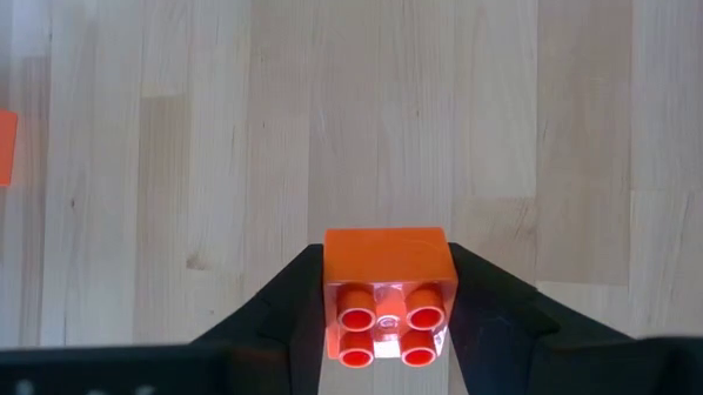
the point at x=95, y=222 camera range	30.2 centimeters
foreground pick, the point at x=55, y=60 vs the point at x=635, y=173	the point at x=635, y=173
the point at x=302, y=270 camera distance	8.5 centimeters
